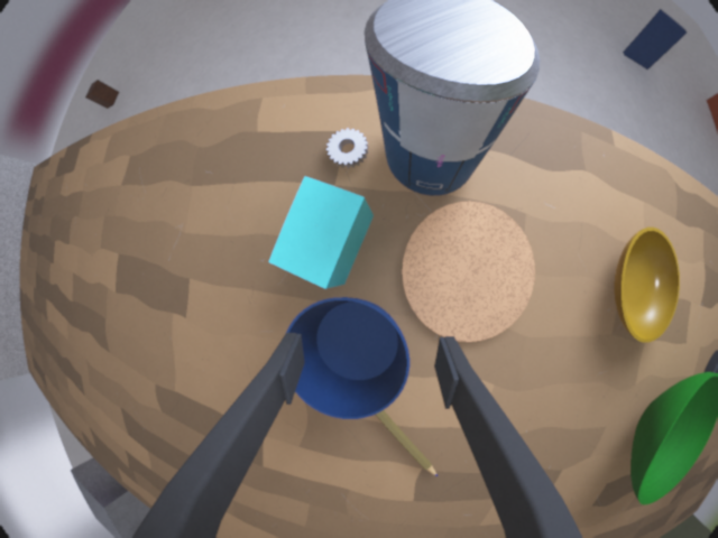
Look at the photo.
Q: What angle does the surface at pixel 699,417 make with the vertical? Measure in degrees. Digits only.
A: 27
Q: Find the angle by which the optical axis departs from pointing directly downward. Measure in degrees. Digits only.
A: 9
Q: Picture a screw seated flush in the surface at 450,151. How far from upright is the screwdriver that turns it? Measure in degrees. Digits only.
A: 90
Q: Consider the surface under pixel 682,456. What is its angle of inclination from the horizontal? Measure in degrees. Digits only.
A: 67
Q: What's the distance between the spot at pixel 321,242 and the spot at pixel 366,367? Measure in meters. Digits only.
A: 0.10
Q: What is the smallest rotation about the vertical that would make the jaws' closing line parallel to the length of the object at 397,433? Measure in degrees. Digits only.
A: 51
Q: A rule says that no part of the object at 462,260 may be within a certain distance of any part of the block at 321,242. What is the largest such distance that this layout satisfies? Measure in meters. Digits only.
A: 0.03
